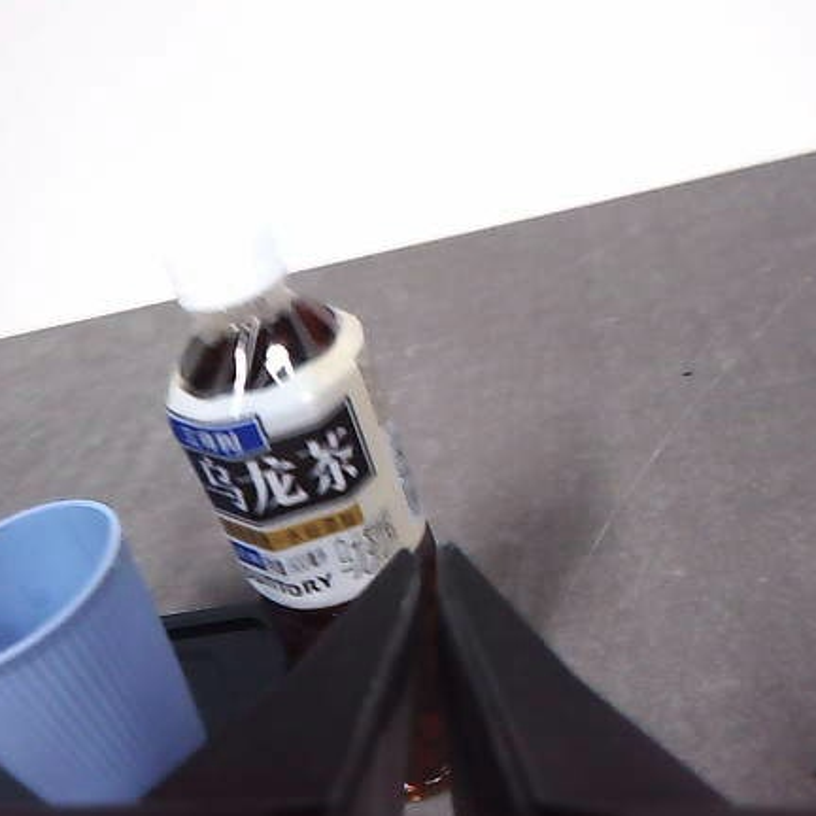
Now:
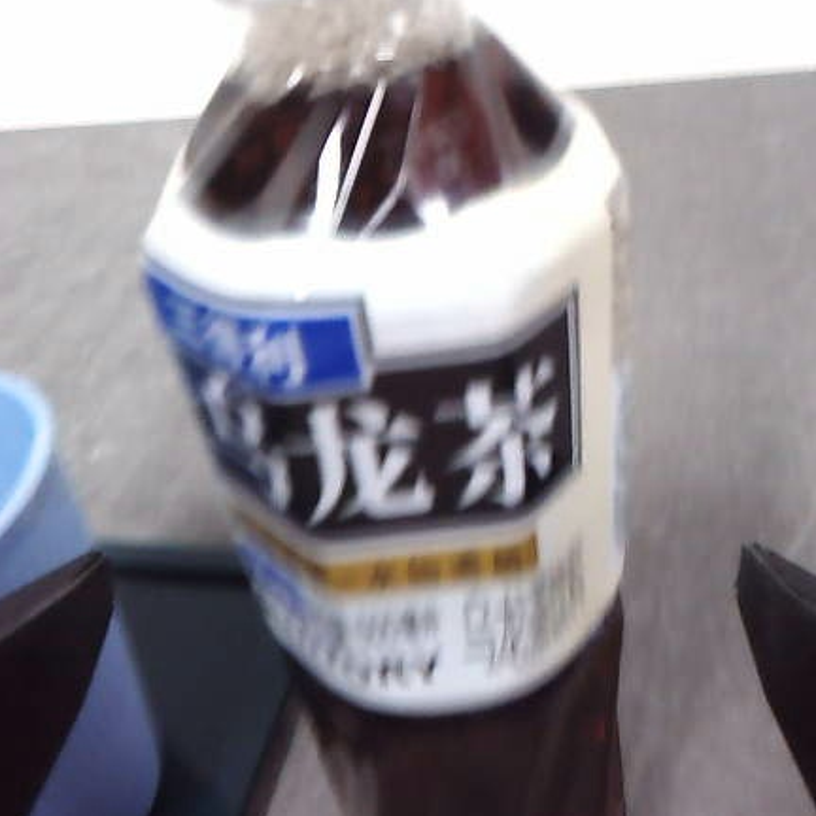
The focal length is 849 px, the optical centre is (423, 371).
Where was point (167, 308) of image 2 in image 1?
[178, 430]
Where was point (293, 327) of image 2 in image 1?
[231, 431]
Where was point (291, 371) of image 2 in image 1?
[237, 448]
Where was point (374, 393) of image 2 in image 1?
[271, 452]
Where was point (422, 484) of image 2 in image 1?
[300, 488]
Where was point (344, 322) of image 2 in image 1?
[253, 425]
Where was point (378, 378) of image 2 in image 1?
[271, 445]
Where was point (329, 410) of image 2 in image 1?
[254, 462]
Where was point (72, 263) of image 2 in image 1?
[83, 435]
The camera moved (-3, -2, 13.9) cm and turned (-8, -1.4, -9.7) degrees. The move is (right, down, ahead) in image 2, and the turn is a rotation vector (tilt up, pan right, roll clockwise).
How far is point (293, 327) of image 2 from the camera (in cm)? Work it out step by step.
Same point in image 1: (231, 431)
Lens distortion: small
Without the rotation = (231, 431) rotated by (8, 1.4, 9.7) degrees = (255, 281)
Parallax in y = 281 - 327 = -46 px
Pixels from centre = 281 - 371 = -90 px
Depth = (focal length · move down - pixels from centre · move ahead) / parallax = (849 · (-2) - (-90) · 13.9) / (-46) = (-1698 - (-1251)) / (-46) = -447 / (-46) = 9.7 cm
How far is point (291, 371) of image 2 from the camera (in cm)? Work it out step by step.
Same point in image 1: (237, 448)
Lens distortion: small
Without the rotation = (237, 448) rotated by (8, 1.4, 9.7) degrees = (258, 299)
Parallax in y = 299 - 371 = -72 px
Pixels from centre = 299 - 371 = -72 px
Depth = (focal length · move down - pixels from centre · move ahead) / parallax = (849 · (-2) - (-72) · 13.9) / (-72) = (-1698 - (-1000.8)) / (-72) = -697.2 / (-72) = 9.7 cm
